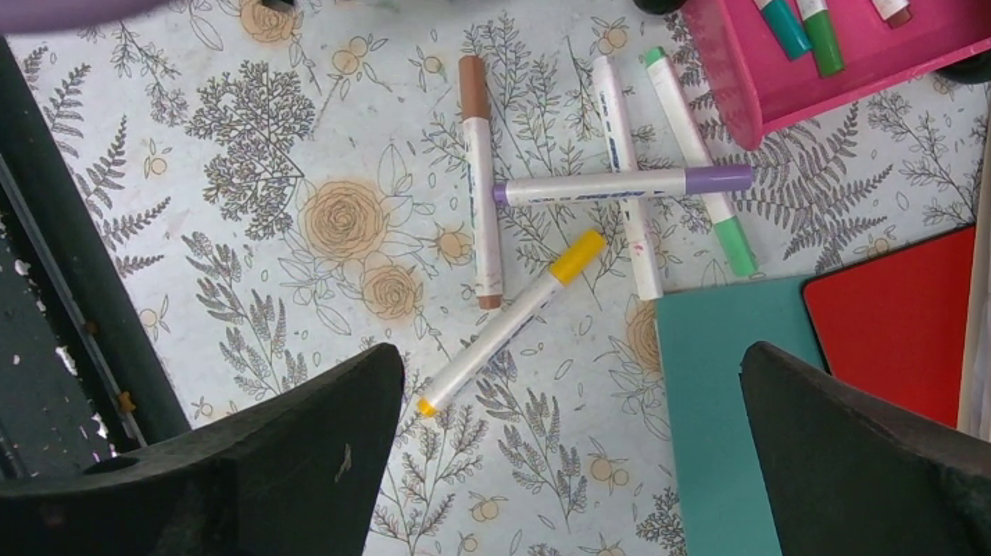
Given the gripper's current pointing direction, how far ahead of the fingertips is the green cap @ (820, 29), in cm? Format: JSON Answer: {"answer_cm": 20.1}
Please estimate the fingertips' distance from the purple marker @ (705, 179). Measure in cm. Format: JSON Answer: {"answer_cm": 16.1}
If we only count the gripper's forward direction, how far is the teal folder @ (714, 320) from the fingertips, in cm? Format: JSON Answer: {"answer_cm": 10.1}
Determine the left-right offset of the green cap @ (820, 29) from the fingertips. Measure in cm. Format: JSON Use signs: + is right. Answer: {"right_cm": 12.1}
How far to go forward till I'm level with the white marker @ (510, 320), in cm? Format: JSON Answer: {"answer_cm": 9.2}
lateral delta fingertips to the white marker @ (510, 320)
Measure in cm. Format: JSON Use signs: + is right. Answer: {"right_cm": -3.1}
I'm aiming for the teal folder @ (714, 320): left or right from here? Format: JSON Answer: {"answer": "right"}
